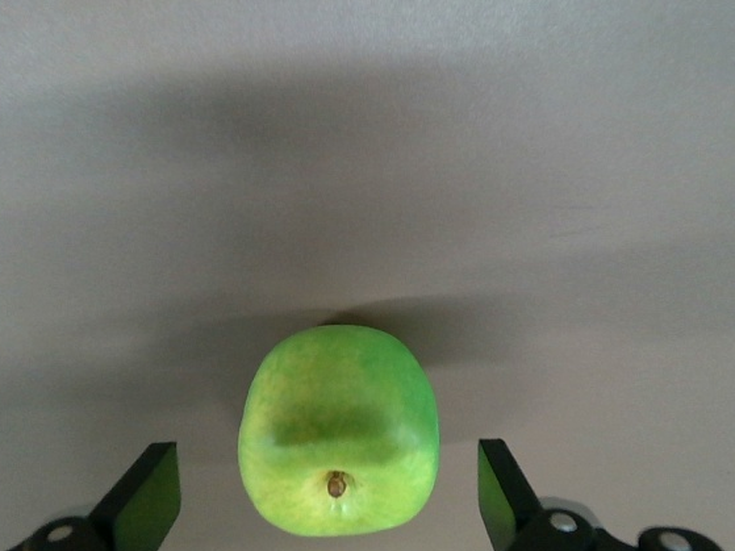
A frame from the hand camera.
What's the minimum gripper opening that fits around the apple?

Roughly 2.9 in

